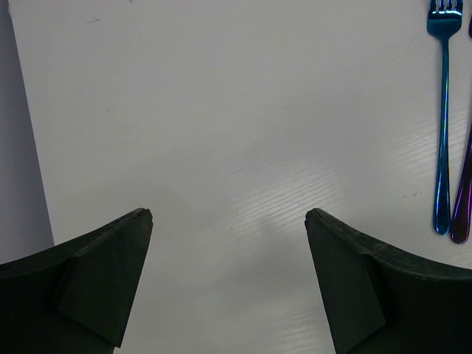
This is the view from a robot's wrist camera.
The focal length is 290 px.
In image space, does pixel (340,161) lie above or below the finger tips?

above

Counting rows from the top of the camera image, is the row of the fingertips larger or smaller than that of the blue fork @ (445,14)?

larger

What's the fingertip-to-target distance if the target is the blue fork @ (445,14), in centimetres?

24.2 centimetres

